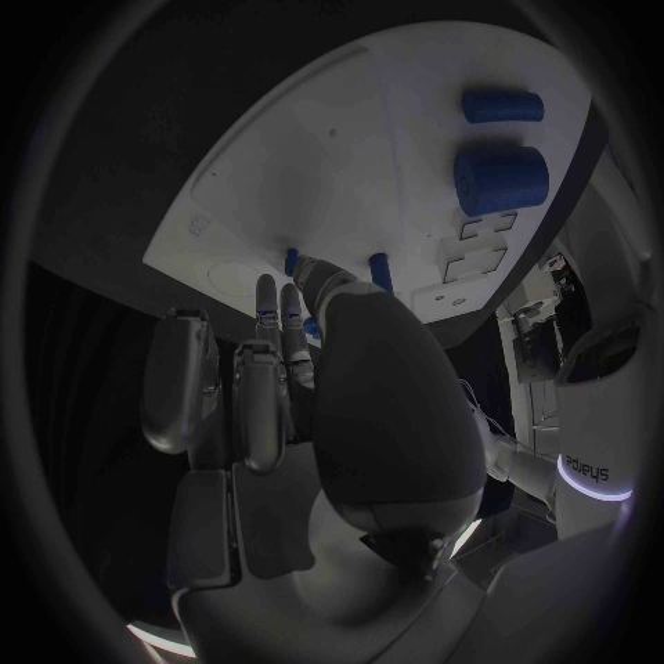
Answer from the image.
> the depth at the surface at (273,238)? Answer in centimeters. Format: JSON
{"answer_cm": 12.1}
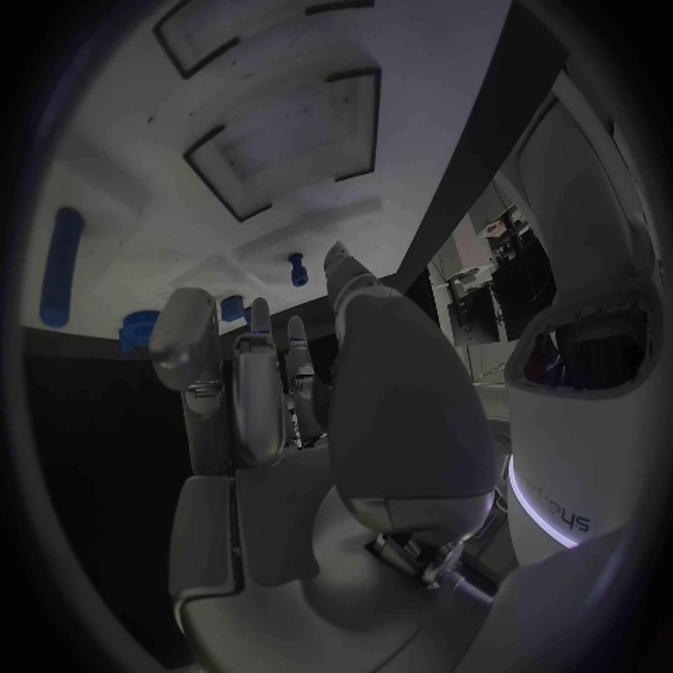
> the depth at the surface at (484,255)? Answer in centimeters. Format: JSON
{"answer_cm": 126.8}
